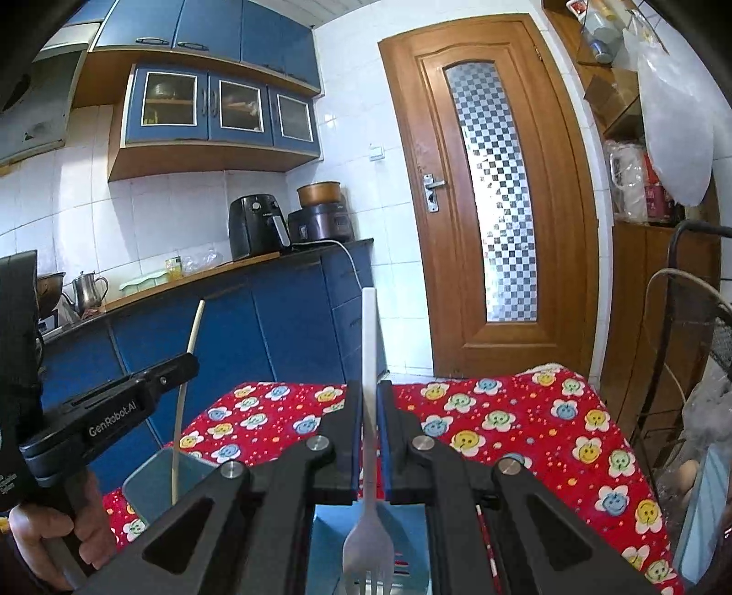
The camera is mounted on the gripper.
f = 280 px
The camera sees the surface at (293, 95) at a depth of 114.7cm.
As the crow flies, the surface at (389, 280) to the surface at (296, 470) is 144.2cm.
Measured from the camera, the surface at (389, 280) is 148.1cm away.
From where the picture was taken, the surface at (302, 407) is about 38.4cm away.
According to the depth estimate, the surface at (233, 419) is 36.7cm from the camera.
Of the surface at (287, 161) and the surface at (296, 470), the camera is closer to the surface at (296, 470).
